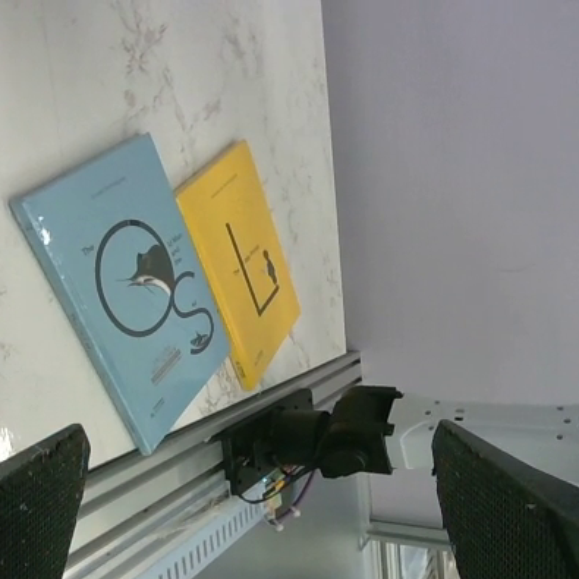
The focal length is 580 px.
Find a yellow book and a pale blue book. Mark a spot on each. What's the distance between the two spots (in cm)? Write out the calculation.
Yellow book: at (223, 204), depth ≈ 55.4 cm
Pale blue book: at (103, 227), depth ≈ 41.7 cm
Difference across the image ≈ 9.4 cm
Depth difference = 55.4 - 41.7 = 13.7 cm
Distance = sqrt(difference across the image^2 + depth difference^2) = sqrt(9.4^2 + 13.7^2) = 16.6 cm
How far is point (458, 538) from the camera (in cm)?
12.3
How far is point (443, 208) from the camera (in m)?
0.817
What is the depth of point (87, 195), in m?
0.405
